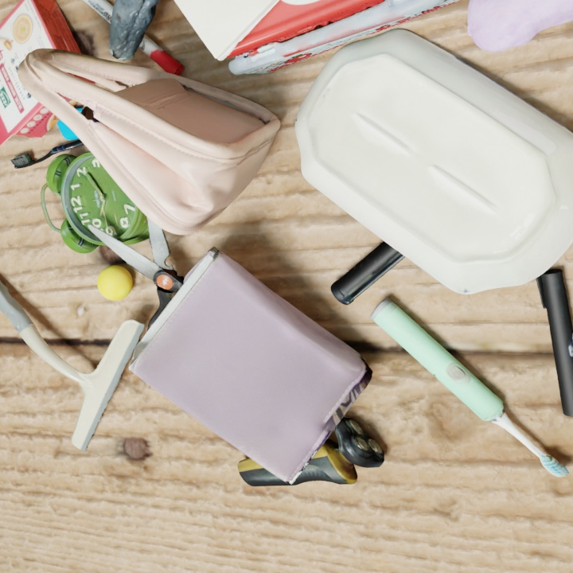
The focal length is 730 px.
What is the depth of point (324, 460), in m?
0.75
